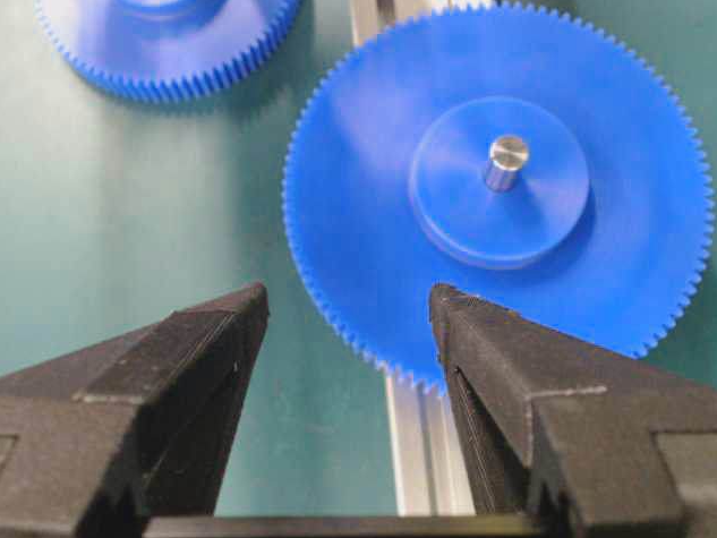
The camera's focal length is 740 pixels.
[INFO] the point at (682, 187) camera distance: 26.4 cm
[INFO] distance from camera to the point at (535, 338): 11.2 cm
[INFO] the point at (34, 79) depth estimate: 34.2 cm
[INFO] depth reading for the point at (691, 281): 25.3 cm
